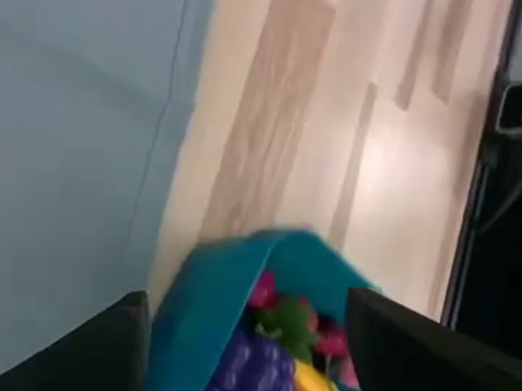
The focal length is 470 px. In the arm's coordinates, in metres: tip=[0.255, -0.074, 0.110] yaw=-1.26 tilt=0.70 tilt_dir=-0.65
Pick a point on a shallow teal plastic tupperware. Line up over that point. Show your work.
Shallow teal plastic tupperware: pixel (202, 308)
Spot straight below the gripper: (77, 279)
Offset right in the image ≈ 0.042 m
Offset up in the image ≈ -0.011 m
Image right, in the arm's axes = (cos(yaw), sin(yaw)) = (cos(-1.26), sin(-1.26)) = (0.306, -0.952)
Image up, in the arm's axes = (-sin(yaw), cos(yaw)) = (0.952, 0.306)
Move = offset right × image right + offset up × image up = 0.042 × (0.306, -0.952) + (-0.011) × (0.952, 0.306) = (0.002, -0.043) m
New position = tip + move = (0.255, -0.074) + (0.002, -0.043) = (0.257, -0.117) m
Distance to move = √(0.002² + (-0.043)²) = 0.043 m
Lined up already (within 0.02 m)? 0.043 ≥ 0.02, so no
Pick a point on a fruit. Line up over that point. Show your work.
Fruit: pixel (317, 390)
Spot straight below the gripper: (77, 279)
Offset right in the image ≈ 0.127 m
Offset up in the image ≈ -0.065 m
Image right, in the arm's axes = (cos(yaw), sin(yaw)) = (cos(-1.26), sin(-1.26)) = (0.306, -0.952)
Image up, in the arm's axes = (-sin(yaw), cos(yaw)) = (0.952, 0.306)
Move = offset right × image right + offset up × image up = 0.127 × (0.306, -0.952) + (-0.065) × (0.952, 0.306) = (-0.023, -0.141) m
New position = tip + move = (0.255, -0.074) + (-0.023, -0.141) = (0.232, -0.215) m
Distance to move = √((-0.023)² + (-0.141)²) = 0.143 m
Lined up already (within 0.02 m)? 0.143 ≥ 0.02, so no
